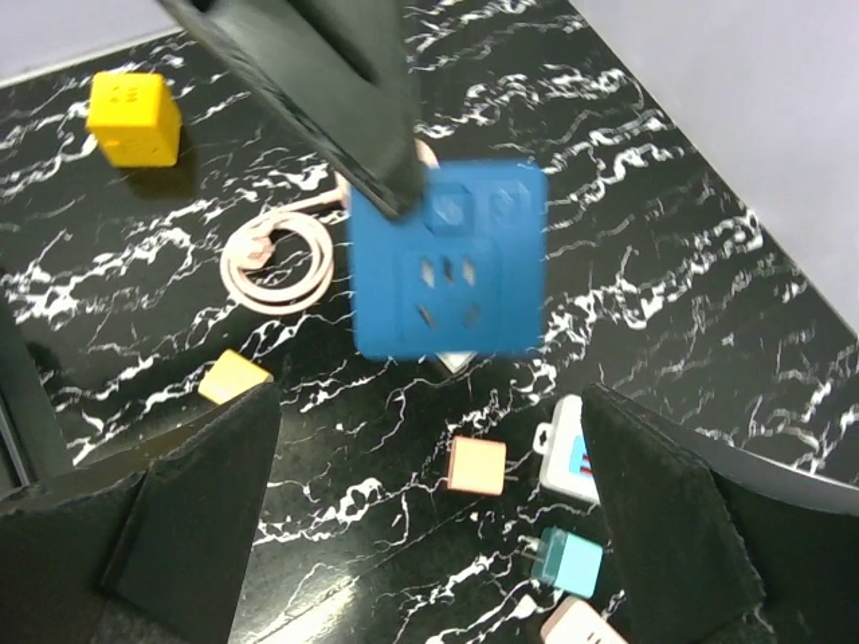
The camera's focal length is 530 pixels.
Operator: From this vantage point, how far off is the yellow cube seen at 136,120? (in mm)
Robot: 464
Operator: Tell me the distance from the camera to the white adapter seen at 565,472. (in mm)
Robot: 431
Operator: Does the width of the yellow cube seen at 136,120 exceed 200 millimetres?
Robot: No
